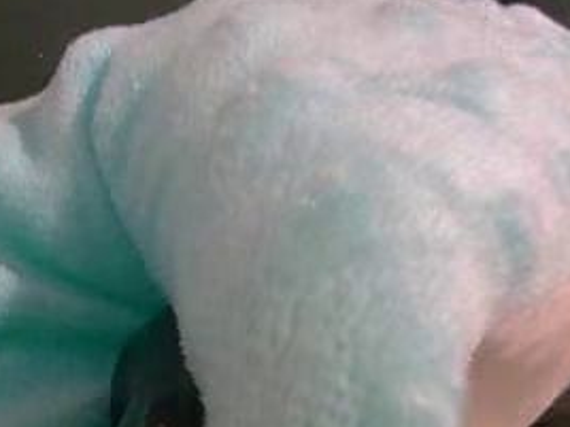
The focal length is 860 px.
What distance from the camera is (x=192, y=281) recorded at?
0.070m

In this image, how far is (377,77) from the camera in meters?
0.095

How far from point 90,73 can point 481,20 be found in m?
0.059

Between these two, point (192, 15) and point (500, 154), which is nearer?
point (500, 154)

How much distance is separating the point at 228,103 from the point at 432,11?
5.2cm

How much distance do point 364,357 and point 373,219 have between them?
0.035 feet

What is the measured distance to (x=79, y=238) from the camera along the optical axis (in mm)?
103

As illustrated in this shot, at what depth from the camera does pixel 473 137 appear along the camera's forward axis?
8.5cm

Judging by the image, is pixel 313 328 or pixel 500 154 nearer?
pixel 313 328

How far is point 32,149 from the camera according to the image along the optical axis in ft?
0.361

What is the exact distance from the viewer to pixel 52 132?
0.111 meters

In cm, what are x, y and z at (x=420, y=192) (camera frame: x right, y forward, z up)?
(1.0, 6.8, 0.1)

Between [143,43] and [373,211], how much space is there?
0.061 metres

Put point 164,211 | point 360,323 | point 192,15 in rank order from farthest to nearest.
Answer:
point 192,15 → point 164,211 → point 360,323

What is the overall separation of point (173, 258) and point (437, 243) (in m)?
0.025

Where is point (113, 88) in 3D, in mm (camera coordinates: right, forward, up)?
(-22, 109, 16)

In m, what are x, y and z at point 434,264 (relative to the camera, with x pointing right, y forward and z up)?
(0.011, 0.064, -0.004)

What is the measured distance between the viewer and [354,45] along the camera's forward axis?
0.108m

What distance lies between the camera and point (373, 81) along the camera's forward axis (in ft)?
0.305

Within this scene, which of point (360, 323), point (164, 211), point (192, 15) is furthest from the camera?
point (192, 15)

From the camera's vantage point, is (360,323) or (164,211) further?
(164,211)

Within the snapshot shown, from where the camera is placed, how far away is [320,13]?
0.385 ft
